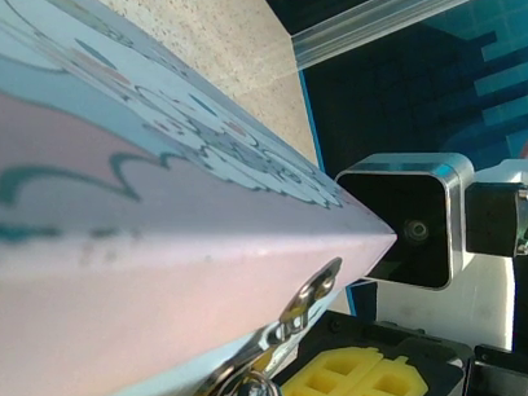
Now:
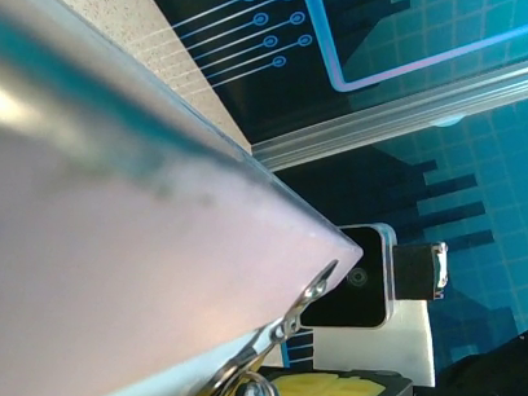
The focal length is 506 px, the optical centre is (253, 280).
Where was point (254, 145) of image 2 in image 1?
[294, 36]
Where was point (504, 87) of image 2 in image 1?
out of view
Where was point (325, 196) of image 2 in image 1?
[373, 85]
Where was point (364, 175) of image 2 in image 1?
[415, 57]
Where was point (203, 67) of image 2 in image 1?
out of view
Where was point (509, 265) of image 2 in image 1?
out of view
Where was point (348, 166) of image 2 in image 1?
[397, 49]
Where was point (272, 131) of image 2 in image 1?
[312, 17]
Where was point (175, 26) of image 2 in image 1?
out of view
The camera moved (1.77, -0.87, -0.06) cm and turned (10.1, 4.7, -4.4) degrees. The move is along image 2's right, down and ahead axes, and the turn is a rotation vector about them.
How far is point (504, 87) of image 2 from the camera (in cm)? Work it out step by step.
Match in image 1: out of view, so can't triangulate
Depth by eye ≈ 69.7 cm
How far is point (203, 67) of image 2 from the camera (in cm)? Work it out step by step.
Match in image 1: out of view, so can't triangulate
Depth by eye ≈ 62.9 cm
